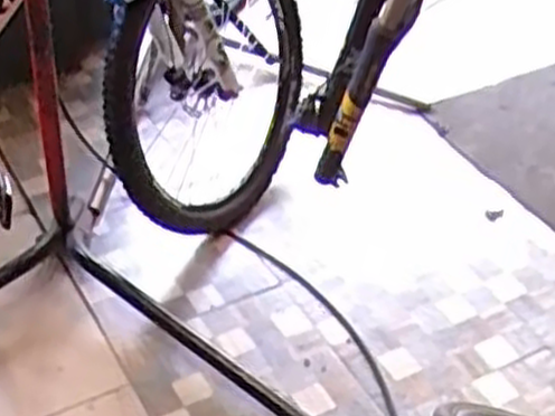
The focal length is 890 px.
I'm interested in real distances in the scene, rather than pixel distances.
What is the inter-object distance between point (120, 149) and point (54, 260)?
33.9 cm

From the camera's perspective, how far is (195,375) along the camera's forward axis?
5.629 ft

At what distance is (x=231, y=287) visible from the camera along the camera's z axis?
1909 mm

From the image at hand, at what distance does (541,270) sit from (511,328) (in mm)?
224

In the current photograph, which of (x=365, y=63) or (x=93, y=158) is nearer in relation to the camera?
(x=365, y=63)

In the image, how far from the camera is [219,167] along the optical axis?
1999 mm

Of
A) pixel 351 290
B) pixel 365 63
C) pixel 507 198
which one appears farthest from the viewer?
pixel 507 198

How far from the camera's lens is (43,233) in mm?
1963

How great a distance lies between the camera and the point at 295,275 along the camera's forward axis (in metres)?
1.939

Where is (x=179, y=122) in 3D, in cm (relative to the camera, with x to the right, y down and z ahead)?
(-24.7, -21.6, 223.2)

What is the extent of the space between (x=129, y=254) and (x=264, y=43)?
0.747 meters

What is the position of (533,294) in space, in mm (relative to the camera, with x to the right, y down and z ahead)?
(544, 185, 1940)

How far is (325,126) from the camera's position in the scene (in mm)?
1429

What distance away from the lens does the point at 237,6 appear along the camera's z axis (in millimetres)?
2352

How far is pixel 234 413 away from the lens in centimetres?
165.9

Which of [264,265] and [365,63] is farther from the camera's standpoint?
[264,265]

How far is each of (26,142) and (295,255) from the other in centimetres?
75.7

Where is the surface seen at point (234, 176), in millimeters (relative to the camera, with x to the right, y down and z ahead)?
(-98, -72, 2013)

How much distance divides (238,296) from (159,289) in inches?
6.83

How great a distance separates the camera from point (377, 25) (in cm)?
123.2

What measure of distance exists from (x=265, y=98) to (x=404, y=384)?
0.726 meters

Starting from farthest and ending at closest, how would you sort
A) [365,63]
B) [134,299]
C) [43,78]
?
1. [134,299]
2. [43,78]
3. [365,63]

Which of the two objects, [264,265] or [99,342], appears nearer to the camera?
[99,342]
